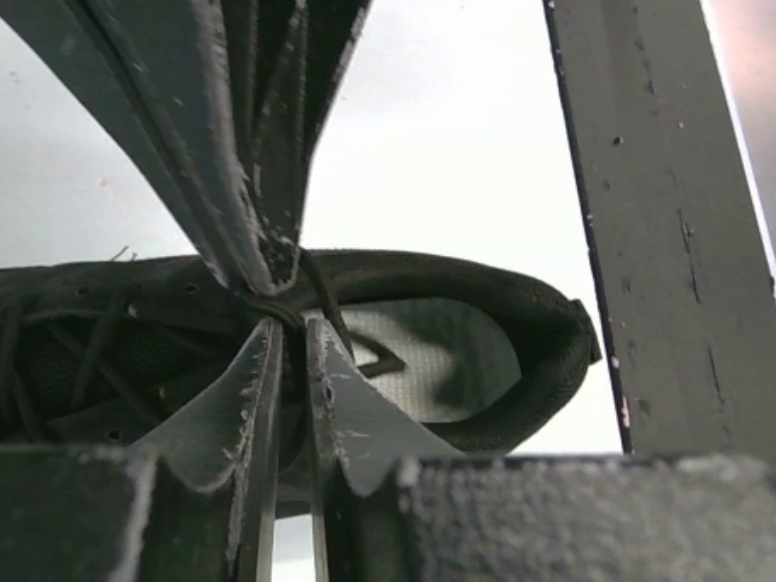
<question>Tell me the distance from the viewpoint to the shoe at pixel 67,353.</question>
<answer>18.2 cm</answer>
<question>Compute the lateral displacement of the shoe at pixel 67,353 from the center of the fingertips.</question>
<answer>6.3 cm to the left</answer>
